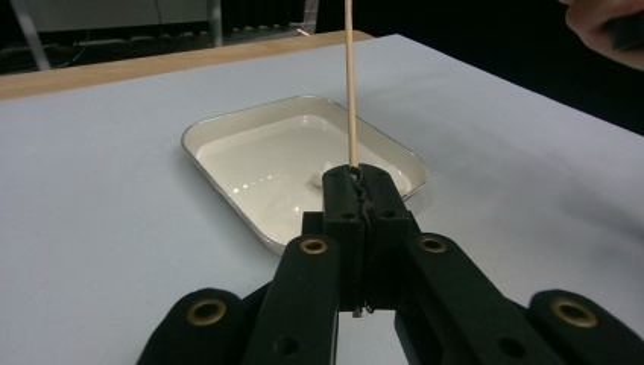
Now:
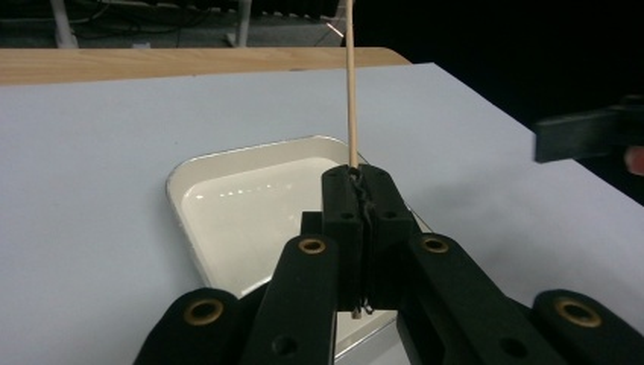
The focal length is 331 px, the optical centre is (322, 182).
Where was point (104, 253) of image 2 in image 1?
[142, 199]
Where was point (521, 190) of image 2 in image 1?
[491, 120]
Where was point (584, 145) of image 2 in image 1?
moved
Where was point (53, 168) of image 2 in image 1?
[86, 148]
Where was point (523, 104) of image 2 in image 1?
[491, 62]
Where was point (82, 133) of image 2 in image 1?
[102, 121]
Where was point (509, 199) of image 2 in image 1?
[481, 127]
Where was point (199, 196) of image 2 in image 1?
[211, 153]
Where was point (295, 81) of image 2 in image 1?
[275, 62]
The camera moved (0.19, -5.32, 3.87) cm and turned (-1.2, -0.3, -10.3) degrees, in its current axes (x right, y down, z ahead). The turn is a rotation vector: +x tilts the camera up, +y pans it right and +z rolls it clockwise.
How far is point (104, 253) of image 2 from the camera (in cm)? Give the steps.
Same point in image 1: (142, 199)
Lens distortion: small
Without the rotation = (142, 199) rotated by (1.2, 0.3, 10.3) degrees = (145, 160)
Disparity in y = 160 - 253 = -93 px
Pixels from centre = 160 - 182 = -22 px
Depth = (focal length · move down - pixels from centre · move ahead) / disparity = (331 · (-5.32) - (-22) · 3.87) / (-93) = (-1760.92 - (-85.14)) / (-93) = -1675.78 / (-93) = 18.0 cm
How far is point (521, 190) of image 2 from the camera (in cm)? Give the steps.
Same point in image 1: (491, 120)
Lens distortion: small
Without the rotation = (491, 120) rotated by (1.2, 0.3, 10.3) degrees = (503, 144)
Disparity in y = 144 - 190 = -46 px
Pixels from centre = 144 - 182 = -38 px
Depth = (focal length · move down - pixels from centre · move ahead) / disparity = (331 · (-5.32) - (-38) · 3.87) / (-46) = (-1760.92 - (-147.06)) / (-46) = -1613.86 / (-46) = 35.1 cm
